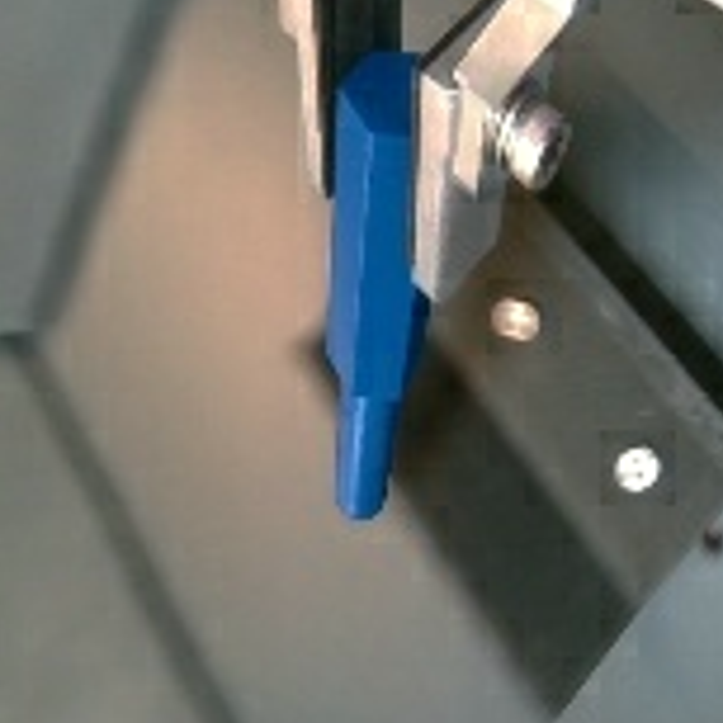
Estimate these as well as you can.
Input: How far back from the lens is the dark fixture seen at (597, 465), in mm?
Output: ~231 millimeters
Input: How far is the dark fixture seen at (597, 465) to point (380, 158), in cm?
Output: ~13.4 centimeters
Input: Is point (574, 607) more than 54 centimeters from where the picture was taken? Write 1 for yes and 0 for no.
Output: 0
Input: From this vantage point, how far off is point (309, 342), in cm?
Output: ~25.5 centimeters
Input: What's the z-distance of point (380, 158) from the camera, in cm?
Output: ~12.9 centimeters
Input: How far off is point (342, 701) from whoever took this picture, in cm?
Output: ~30.0 centimeters
